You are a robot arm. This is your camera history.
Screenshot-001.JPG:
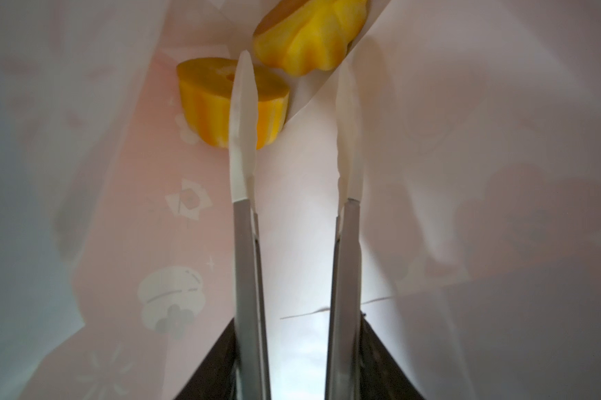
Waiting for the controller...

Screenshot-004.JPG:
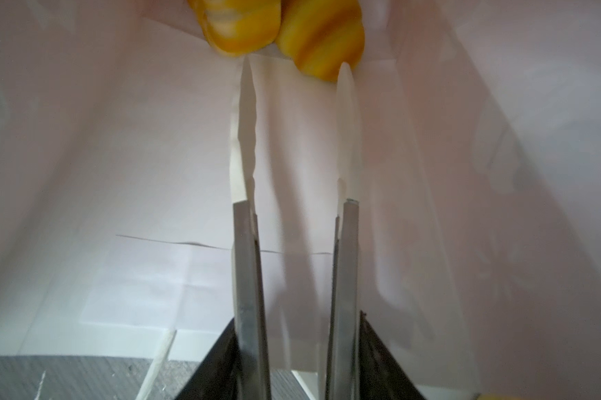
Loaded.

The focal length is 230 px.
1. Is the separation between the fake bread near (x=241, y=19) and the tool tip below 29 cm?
yes
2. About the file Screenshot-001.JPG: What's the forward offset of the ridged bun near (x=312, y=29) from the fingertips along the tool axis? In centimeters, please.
12.3 cm
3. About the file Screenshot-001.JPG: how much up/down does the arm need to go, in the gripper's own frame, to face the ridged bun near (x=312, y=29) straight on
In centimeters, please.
up by 11.0 cm
